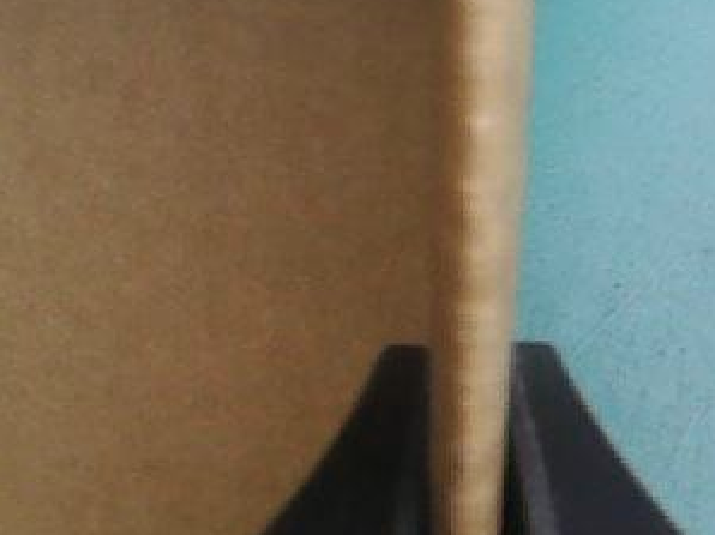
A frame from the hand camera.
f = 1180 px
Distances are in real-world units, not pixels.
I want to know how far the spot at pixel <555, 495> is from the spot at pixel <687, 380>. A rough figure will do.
326 mm
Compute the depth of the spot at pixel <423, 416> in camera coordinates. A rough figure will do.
103 mm
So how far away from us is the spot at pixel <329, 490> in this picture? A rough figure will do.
92 mm
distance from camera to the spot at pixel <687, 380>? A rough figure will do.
402 mm
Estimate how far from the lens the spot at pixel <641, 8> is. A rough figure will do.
448 mm
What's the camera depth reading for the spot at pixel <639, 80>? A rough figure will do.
439 mm
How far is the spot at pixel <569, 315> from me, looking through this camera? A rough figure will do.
416 mm
